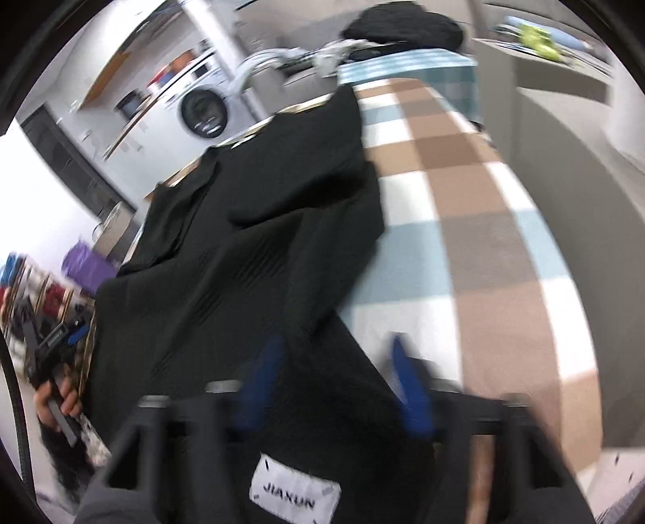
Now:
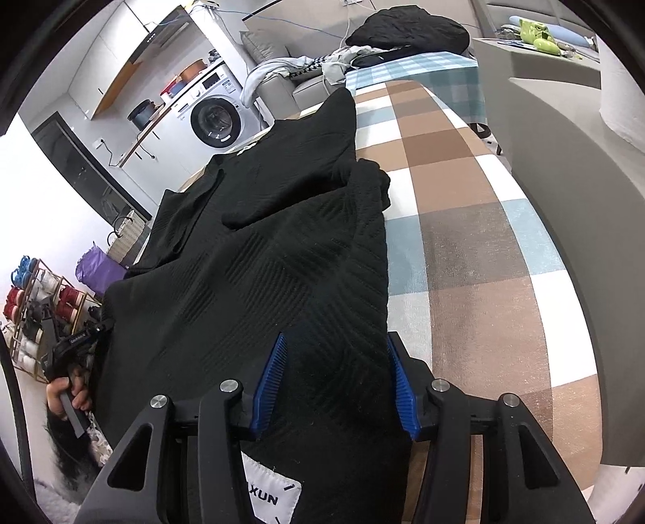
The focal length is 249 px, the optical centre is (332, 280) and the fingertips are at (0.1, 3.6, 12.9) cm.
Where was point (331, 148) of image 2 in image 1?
[339, 147]
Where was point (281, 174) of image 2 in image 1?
[287, 173]
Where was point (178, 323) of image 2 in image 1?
[183, 326]
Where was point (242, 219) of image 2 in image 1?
[251, 217]
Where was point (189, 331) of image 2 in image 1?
[196, 334]
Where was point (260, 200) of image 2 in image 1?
[266, 197]
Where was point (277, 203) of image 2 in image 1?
[288, 204]
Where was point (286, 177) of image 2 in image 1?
[293, 177]
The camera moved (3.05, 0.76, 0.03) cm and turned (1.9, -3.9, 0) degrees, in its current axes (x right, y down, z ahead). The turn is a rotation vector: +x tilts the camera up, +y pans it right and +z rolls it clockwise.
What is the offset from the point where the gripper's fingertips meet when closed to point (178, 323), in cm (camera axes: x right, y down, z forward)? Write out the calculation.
Match in image 1: (183, 326)
Lens distortion: too large to triangulate
Depth by eye ≈ 22.1 cm
Right of the camera ≈ -16.1 cm
Down from the camera ≈ 4.6 cm
Offset = (right, down, depth) - fingertips = (-16.1, 4.6, 22.1) - (0.1, 3.6, 12.9) = (-16.2, 1.0, 9.2) cm
Between the fingers? no
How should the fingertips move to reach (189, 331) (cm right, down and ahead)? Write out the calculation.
Match in image 1: (196, 334)
Lens distortion: too large to triangulate
Depth by eye ≈ 21.3 cm
Right of the camera ≈ -14.2 cm
Down from the camera ≈ 5.0 cm
Offset = (right, down, depth) - fingertips = (-14.2, 5.0, 21.3) - (0.1, 3.6, 12.9) = (-14.3, 1.4, 8.4) cm
Between the fingers? no
